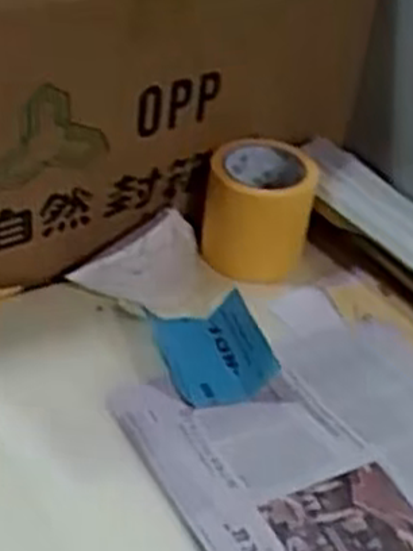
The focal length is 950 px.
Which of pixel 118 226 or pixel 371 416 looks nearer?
pixel 371 416

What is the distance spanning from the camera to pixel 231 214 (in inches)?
37.19

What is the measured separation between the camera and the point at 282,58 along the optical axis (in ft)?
3.56

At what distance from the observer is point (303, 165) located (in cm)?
96.2

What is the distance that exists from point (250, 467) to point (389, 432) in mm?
128

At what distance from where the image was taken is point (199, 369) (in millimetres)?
816

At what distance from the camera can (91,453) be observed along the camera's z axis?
74.6cm

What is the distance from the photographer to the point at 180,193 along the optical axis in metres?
0.96

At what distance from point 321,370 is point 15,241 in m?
0.31

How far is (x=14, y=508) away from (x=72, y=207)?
317 millimetres

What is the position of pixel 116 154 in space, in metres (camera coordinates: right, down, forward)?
(-0.085, -0.113, 0.905)

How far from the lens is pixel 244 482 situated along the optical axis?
2.376 ft

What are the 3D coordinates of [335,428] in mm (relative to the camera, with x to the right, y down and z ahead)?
(107, 128, 792)

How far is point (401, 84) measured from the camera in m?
1.21

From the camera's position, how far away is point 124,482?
0.72m

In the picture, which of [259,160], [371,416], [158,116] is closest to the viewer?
[371,416]

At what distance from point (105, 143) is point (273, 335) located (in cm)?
24.2

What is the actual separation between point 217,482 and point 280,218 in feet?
1.00

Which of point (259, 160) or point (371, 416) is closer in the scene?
point (371, 416)

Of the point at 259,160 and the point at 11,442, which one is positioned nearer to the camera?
the point at 11,442

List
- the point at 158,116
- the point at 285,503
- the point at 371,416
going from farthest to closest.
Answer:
the point at 158,116
the point at 371,416
the point at 285,503

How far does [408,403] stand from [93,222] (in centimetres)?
34.1

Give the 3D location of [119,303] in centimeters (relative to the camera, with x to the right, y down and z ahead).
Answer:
(-8.3, 2.6, 89.6)
